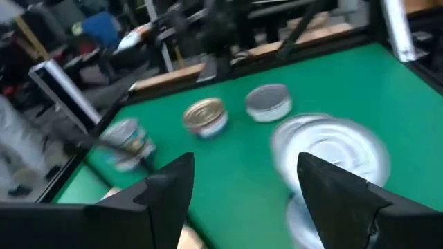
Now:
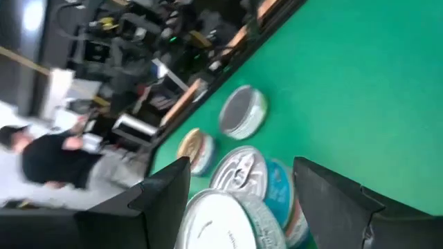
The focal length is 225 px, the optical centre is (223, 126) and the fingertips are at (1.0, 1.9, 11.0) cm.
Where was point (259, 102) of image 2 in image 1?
[291, 99]
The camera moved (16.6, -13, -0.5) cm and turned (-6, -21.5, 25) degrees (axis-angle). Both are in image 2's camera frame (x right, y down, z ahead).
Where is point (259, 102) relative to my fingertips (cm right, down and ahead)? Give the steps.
Match in image 1: (291, 99)
Lens distortion: small
Without the rotation = (291, 99) rotated by (6, 21.5, -25) degrees = (371, 13)
Shift in x = 371 - 259 = 112 px
Pixels from centre = 371 - 223 = 148 px
Depth = (focal length * move right - pixels from centre * move ahead) / shift = (225 * 16.6 - 148 * (-0.5)) / 112 = (3735 - (-74)) / 112 = 3809 / 112 = 34.0 cm
Right of the camera = (x - centre x) * depth / focal length = (259 - 223) * 34.0 / 225 = 5.4 cm
Down from the camera = (y - centre y) * depth / focal length = (102 - 126) * 34.0 / 225 = -3.6 cm
Offset = (right, down, depth) - fingertips = (5.4, -3.6, 34.0) - (1.0, 1.9, 11.0) = (4.4, -5.5, 23.0) cm
Between the fingers? no
